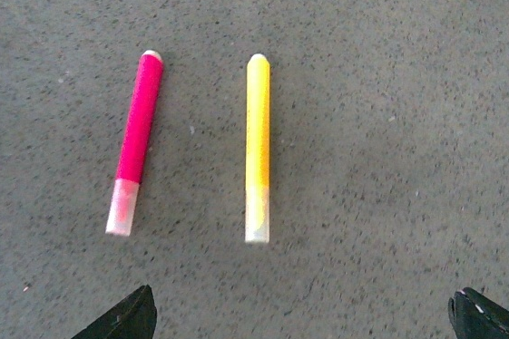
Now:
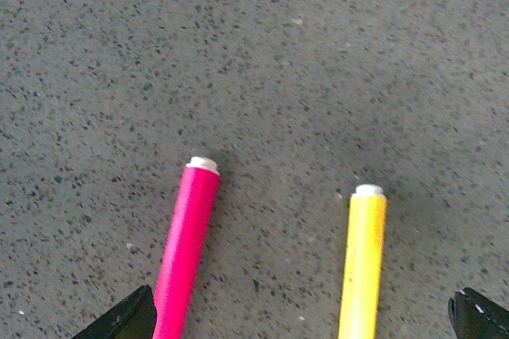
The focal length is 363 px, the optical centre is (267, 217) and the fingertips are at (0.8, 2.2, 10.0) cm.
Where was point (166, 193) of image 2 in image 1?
[131, 79]
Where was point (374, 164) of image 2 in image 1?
[263, 49]
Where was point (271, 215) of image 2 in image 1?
[198, 86]
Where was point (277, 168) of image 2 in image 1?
[200, 58]
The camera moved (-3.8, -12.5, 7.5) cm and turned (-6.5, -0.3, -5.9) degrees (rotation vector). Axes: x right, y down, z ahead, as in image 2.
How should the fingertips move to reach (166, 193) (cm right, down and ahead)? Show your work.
Same point in image 1: (131, 79)
Lens distortion: small
With the camera's turn undone = (131, 79) rotated by (6.5, 0.3, 5.9) degrees = (144, 16)
Disparity in y = 16 - 193 = -177 px
Pixels from centre = 16 - 217 = -201 px
Depth = (focal length * move down - pixels from centre * move ahead) / disparity = (363 * (-12.5) - (-201) * 7.5) / (-177) = (-4537.5 - (-1507.5)) / (-177) = -3030 / (-177) = 17.1 cm
Right of the camera = (x - centre x) * depth / focal length = (166 - 267) * 17.1 / 363 = -4.8 cm
Down from the camera = (y - centre y) * depth / focal length = (193 - 217) * 17.1 / 363 = -1.1 cm
Offset = (right, down, depth) - fingertips = (-4.8, -1.1, 17.1) - (0.8, 2.2, 10.0) = (-5.6, -3.3, 7.1) cm
Would closing now pinch that exact spot? no
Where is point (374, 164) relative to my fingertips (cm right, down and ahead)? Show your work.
Same point in image 1: (263, 49)
Lens distortion: small
With the camera's turn undone = (263, 49) rotated by (6.5, 0.3, 5.9) degrees = (285, -3)
Disparity in y = -3 - 164 = -167 px
Pixels from centre = -3 - 217 = -220 px
Depth = (focal length * move down - pixels from centre * move ahead) / disparity = (363 * (-12.5) - (-220) * 7.5) / (-167) = (-4537.5 - (-1650)) / (-167) = -2887.5 / (-167) = 17.3 cm
Right of the camera = (x - centre x) * depth / focal length = (374 - 267) * 17.3 / 363 = 5.1 cm
Down from the camera = (y - centre y) * depth / focal length = (164 - 217) * 17.3 / 363 = -2.5 cm
Offset = (right, down, depth) - fingertips = (5.1, -2.5, 17.3) - (0.8, 2.2, 10.0) = (4.3, -4.7, 7.3) cm
Would closing now pinch that exact spot? no
